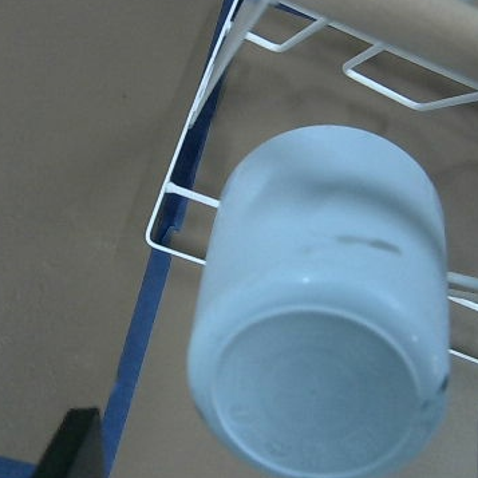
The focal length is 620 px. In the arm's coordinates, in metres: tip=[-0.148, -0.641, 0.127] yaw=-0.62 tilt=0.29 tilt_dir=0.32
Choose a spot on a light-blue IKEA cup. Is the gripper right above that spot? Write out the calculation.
Light-blue IKEA cup: at (326, 316)
Going straight down, the gripper lands at: (286, 418)
Error right in the picture ≈ 0.000 m
Error up in the picture ≈ 0.029 m
Picture right, in the arm's axes = (cos(yaw), sin(yaw)) = (cos(-0.62), sin(-0.62)) = (0.814, -0.581)
Picture up, in the arm's axes = (-sin(yaw), cos(yaw)) = (0.581, 0.814)
Move = error right × picture right + error up × picture up = 0.000 × (0.814, -0.581) + 0.029 × (0.581, 0.814) = (0.017, 0.024) m
New position = tip + move = (-0.148, -0.641) + (0.017, 0.024) = (-0.131, -0.617) m
Distance to move = √(0.017² + 0.024²) = 0.029 m
Lined up (within 0.02 m)? 0.029 ≥ 0.02, so no
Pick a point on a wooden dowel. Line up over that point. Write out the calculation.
Wooden dowel: at (454, 7)
Going straight down, the gripper lands at: (286, 418)
Error right in the picture ≈ 0.023 m
Error up in the picture ≈ 0.088 m
Picture right, in the arm's axes = (cos(yaw), sin(yaw)) = (cos(-0.62), sin(-0.62)) = (0.814, -0.581)
Picture up, in the arm's axes = (-sin(yaw), cos(yaw)) = (0.581, 0.814)
Move = error right × picture right + error up × picture up = 0.023 × (0.814, -0.581) + 0.088 × (0.581, 0.814) = (0.070, 0.058) m
New position = tip + move = (-0.148, -0.641) + (0.070, 0.058) = (-0.078, -0.583) m
Distance to move = √(0.070² + 0.058²) = 0.091 m
Already lined up (within 0.02 m)? 0.091 ≥ 0.02, so no
